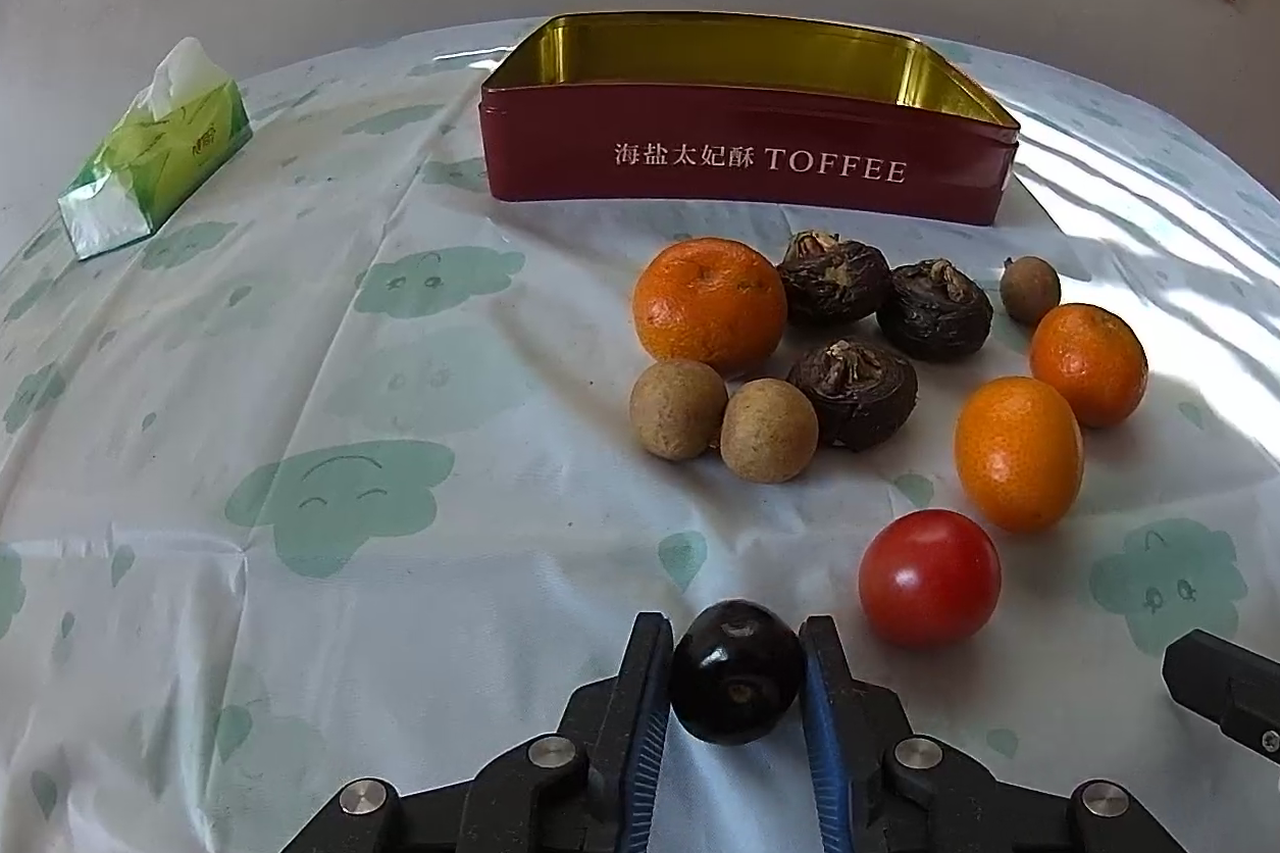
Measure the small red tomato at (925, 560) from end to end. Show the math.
Real size ≈ 2.8 cm
Edge pixels: (916, 512), (942, 644)
Size in pixels = √((942 - 916)² + (644 - 512)²) = 135 px
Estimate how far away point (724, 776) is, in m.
0.112
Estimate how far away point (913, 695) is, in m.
0.125
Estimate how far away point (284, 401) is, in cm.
16.1
